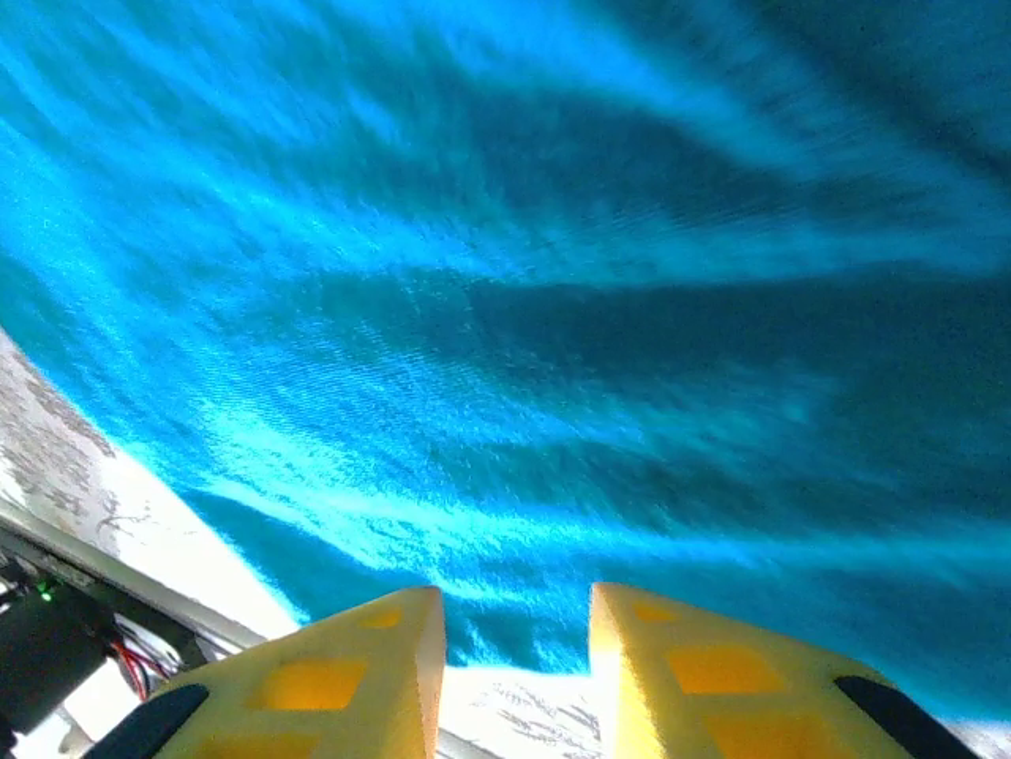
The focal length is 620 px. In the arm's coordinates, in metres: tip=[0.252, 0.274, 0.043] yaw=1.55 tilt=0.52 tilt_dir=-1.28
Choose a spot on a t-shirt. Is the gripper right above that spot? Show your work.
T-shirt: pixel (522, 317)
Spot straight below the gripper: (590, 493)
Error right in the image ≈ -0.015 m
Error up in the image ≈ 0.033 m
Image right, in the arm's axes = (cos(yaw), sin(yaw)) = (cos(1.55), sin(1.55)) = (0.021, 1.000)
Image up, in the arm's axes = (-sin(yaw), cos(yaw)) = (-1.000, 0.021)
Move = error right × image right + error up × image up = -0.015 × (0.021, 1.000) + 0.033 × (-1.000, 0.021) = (-0.033, -0.014) m
Target = tip + move = (0.252, 0.274) + (-0.033, -0.014) = (0.219, 0.260) m
Length of the move = √((-0.033)² + (-0.014)²) = 0.036 m
Lined up (within 0.02 m)? 0.036 ≥ 0.02, so no
